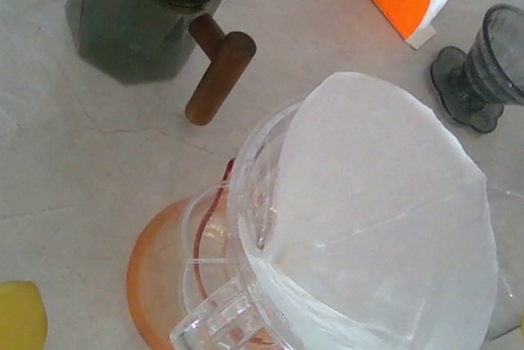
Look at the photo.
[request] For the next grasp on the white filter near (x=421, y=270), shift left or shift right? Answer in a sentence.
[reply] Measured against the claw, the white filter near (x=421, y=270) lies right.
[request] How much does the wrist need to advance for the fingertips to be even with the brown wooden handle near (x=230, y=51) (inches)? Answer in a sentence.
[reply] Depth-wise, along the approach, the brown wooden handle near (x=230, y=51) lies in front of the fingers by 7.6 in.
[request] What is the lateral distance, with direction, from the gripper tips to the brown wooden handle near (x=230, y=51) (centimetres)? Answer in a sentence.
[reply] Lining my fingers up with the brown wooden handle near (x=230, y=51) takes a sideways move of 2.7 cm left.
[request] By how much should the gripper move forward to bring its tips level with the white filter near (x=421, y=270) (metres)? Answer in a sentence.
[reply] For the fingertips to be even with the white filter near (x=421, y=270), the arm must advance 0.063 m.
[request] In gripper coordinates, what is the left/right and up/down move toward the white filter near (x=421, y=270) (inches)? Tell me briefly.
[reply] It's 2.0 in right and 1.9 in down.
